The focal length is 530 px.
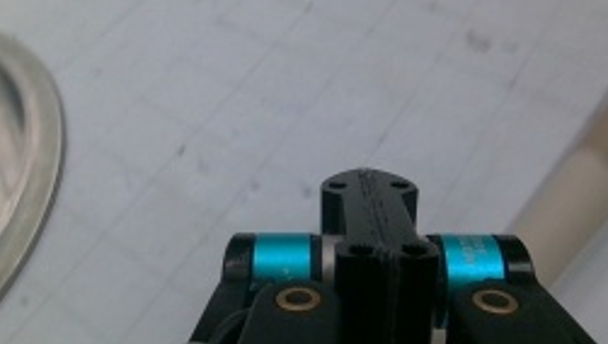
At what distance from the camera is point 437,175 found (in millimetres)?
136

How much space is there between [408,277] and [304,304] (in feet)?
0.047

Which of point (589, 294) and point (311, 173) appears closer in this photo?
point (589, 294)

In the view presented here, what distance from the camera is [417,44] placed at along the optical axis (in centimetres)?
16.2

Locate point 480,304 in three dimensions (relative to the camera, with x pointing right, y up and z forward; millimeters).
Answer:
(22, -16, 64)

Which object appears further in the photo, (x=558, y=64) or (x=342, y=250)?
(x=558, y=64)

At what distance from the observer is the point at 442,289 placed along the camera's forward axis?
0.236ft

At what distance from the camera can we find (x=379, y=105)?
151mm

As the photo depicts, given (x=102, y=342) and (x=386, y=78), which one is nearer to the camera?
(x=102, y=342)

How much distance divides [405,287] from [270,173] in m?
0.077

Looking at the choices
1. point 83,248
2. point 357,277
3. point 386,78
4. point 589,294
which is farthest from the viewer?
point 386,78

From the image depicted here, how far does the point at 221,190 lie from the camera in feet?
0.459

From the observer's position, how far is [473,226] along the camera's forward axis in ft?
0.414

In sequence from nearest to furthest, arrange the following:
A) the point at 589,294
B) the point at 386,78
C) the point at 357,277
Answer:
the point at 357,277
the point at 589,294
the point at 386,78

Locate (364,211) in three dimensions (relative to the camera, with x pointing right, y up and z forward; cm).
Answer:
(0.9, -0.6, 8.0)

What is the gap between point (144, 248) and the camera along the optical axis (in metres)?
0.133

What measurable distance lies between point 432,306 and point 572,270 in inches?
2.56

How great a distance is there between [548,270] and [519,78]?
0.198 ft

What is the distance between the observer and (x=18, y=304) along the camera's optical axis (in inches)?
5.01

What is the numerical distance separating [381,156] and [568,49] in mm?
67

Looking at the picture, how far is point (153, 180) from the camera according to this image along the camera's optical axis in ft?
0.472

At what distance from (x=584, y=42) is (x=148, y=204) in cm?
13.5

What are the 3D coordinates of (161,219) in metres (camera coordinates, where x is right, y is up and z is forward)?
(-0.037, -0.012, 0.137)
